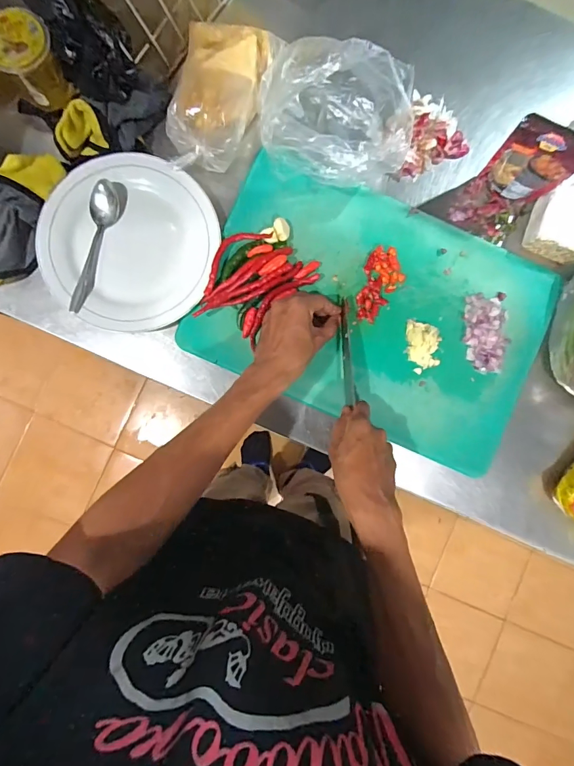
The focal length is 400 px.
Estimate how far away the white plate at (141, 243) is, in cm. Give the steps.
Edges: (35, 240), (221, 240)
Physical size ≈ 23.6 cm
Size in pixels = 221 - 35 = 186 px
Depth = focal length * physical size / size in pixels = 400 * 23.6 / 186 = 50.8 cm
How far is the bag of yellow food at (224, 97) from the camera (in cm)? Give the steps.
Edges: (239, 25), (188, 163)
Physical size ≈ 17.6 cm
Size in pixels = sqrt((239 - 188)^2 + (163 - 25)^2) = 147 px
Depth = focal length * physical size / size in pixels = 400 * 17.6 / 147 = 47.9 cm
